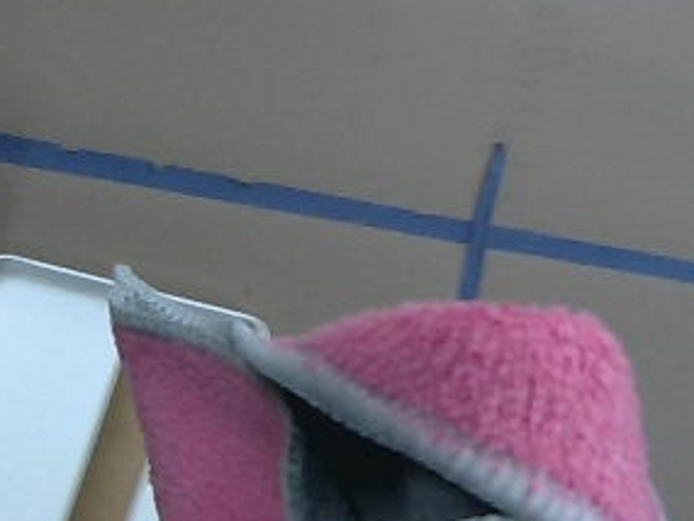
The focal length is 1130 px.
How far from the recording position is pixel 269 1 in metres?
0.42

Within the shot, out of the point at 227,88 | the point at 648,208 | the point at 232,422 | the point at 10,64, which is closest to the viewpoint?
the point at 232,422

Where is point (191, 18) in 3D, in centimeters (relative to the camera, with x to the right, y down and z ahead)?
(-5.6, -8.8, 41.1)

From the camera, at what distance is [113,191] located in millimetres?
409

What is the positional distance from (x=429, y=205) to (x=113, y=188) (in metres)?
0.12

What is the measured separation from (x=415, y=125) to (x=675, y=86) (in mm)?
127

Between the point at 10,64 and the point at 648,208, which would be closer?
the point at 10,64

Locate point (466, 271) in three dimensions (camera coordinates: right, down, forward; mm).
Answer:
(49, 4, 462)

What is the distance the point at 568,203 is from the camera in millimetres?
476

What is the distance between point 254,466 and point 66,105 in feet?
0.89

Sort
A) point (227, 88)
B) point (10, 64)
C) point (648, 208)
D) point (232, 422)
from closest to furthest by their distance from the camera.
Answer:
point (232, 422)
point (10, 64)
point (227, 88)
point (648, 208)

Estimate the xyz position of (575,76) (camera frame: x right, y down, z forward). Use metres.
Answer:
(0.096, -0.078, 0.470)

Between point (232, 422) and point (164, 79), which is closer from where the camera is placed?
point (232, 422)

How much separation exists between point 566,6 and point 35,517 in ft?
0.94

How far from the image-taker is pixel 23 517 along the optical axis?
407 millimetres

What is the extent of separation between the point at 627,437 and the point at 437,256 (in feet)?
1.06

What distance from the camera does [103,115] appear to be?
0.40 meters

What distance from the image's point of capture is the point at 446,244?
45.7 centimetres

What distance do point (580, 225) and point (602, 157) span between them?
3.1 centimetres

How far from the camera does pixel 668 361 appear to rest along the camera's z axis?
1.646 ft

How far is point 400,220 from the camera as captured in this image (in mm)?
449

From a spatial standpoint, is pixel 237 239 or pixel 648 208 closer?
pixel 237 239

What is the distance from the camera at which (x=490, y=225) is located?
464 millimetres
